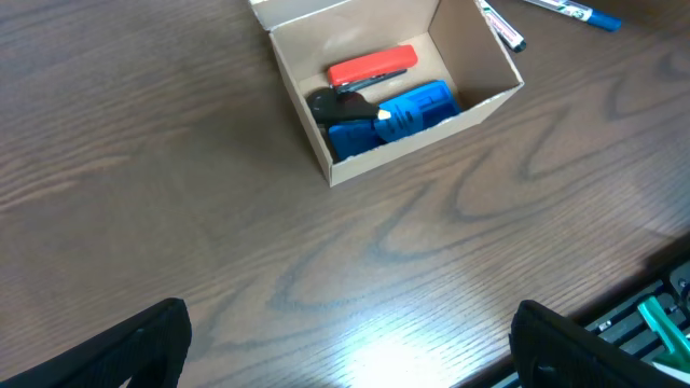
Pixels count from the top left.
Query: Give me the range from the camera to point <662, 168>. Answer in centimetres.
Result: approximately 40.8 cm
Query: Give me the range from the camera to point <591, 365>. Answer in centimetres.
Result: approximately 6.5 cm
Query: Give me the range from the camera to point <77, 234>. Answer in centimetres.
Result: approximately 36.7 cm
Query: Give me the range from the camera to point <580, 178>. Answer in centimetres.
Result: approximately 40.2 cm
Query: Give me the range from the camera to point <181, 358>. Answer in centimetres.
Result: approximately 9.4 cm
